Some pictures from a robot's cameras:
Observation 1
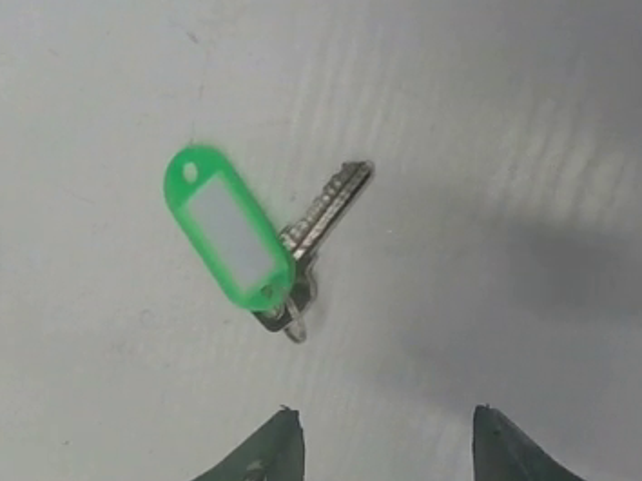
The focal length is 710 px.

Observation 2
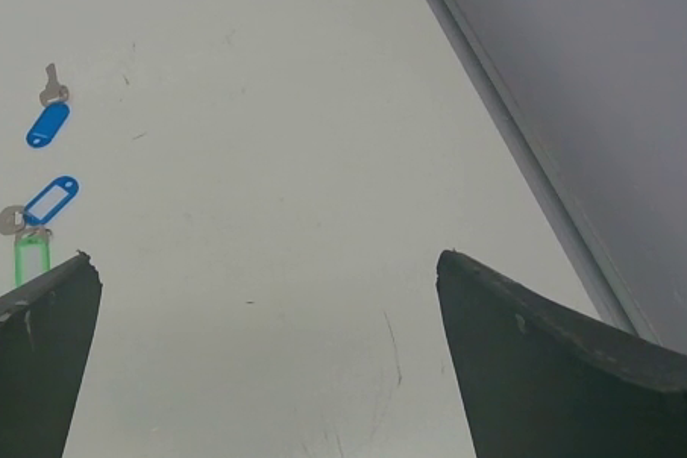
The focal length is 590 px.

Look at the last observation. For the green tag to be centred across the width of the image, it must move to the right.
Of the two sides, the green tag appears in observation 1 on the left.
